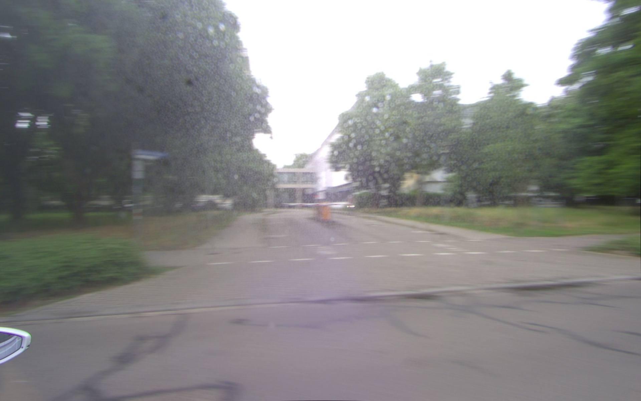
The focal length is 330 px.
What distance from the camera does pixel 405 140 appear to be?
25.3 metres

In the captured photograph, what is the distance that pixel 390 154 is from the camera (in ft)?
85.8

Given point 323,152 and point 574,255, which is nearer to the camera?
point 574,255

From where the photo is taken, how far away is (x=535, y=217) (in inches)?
728

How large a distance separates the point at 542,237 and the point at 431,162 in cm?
1305

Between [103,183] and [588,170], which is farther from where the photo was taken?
[103,183]

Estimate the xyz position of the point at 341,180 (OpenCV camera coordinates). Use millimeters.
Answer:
(3475, -4200, 56045)

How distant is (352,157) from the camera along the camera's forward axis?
30235 millimetres

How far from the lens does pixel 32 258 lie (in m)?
5.48

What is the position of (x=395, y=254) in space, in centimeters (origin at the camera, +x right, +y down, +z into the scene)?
(206, 128, 903)

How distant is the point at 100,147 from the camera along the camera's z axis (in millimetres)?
13238

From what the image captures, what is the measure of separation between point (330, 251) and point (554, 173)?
23.3 metres

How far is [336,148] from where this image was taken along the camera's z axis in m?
33.5

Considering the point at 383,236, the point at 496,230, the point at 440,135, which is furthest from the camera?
the point at 440,135

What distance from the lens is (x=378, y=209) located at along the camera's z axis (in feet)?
109

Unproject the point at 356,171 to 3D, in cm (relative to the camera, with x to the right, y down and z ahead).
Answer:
(340, -325, 3145)

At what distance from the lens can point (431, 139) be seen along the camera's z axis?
2556cm

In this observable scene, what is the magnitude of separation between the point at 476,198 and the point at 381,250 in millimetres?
35483

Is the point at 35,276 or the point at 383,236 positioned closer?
the point at 35,276

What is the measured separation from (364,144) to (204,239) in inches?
877

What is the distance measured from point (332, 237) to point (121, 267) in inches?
303

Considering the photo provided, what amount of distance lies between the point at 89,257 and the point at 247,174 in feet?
116

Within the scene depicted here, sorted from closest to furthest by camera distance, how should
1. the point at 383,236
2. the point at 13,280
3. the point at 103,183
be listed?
the point at 13,280 → the point at 383,236 → the point at 103,183
